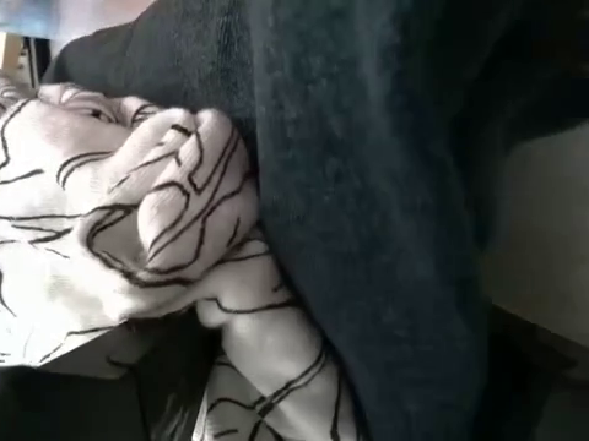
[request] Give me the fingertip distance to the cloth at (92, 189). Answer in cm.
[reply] about 6.2 cm
